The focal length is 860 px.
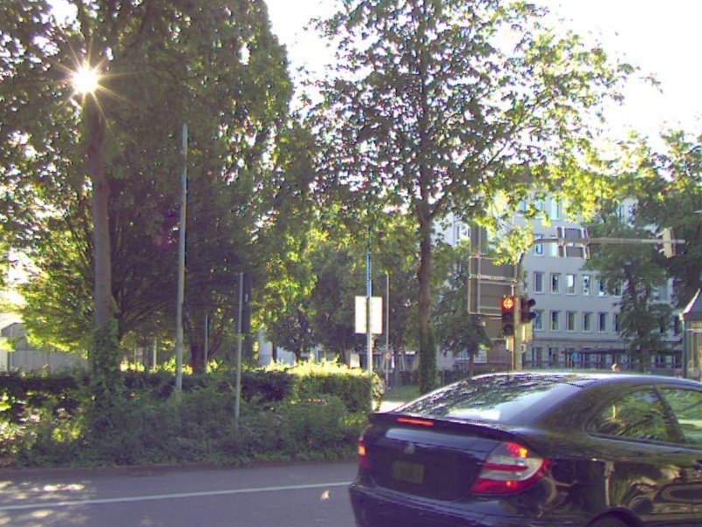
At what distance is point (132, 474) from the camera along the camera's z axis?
37.2ft

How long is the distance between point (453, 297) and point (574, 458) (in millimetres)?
54747

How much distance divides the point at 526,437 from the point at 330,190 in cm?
1304

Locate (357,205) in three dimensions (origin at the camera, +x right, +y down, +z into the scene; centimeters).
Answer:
(8, -113, 1792)

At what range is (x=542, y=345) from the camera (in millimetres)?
78554

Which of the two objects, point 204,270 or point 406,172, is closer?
point 406,172

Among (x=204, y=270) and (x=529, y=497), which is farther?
(x=204, y=270)

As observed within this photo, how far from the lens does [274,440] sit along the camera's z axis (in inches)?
579

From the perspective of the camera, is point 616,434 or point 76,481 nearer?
point 616,434

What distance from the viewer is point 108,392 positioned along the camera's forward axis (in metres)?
13.2

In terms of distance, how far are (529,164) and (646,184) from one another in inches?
2023

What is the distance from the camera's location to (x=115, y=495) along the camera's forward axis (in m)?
9.02

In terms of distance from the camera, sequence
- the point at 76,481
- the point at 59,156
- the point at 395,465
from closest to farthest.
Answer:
the point at 395,465
the point at 76,481
the point at 59,156

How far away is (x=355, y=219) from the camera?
18.3 meters

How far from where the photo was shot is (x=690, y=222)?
6873cm

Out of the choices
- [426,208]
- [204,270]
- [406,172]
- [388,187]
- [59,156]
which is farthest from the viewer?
[204,270]

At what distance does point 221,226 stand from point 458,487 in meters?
18.3

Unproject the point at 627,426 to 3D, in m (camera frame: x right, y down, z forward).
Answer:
(1.82, 1.05, 5.86)

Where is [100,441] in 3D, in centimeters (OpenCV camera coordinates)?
(-385, 262, 1269)

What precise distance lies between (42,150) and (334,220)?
548cm

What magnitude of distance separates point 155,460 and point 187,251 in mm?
9539

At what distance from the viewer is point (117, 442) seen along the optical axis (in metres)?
12.7

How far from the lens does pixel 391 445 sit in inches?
208
